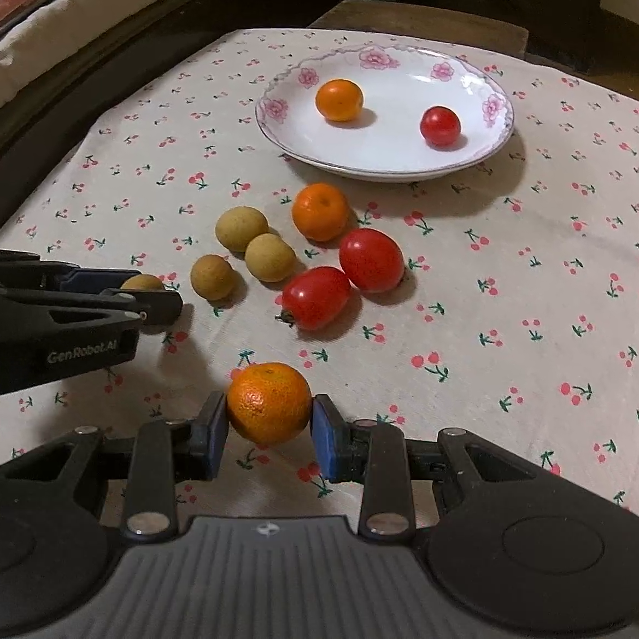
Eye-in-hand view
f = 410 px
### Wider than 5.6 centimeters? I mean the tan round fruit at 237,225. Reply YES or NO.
NO

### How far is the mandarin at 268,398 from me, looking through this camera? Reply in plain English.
Seen from the camera, the mandarin at 268,398 lies at a depth of 13.5 centimeters.

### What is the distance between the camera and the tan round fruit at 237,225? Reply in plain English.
From the lens, the tan round fruit at 237,225 is about 23.0 centimeters away.

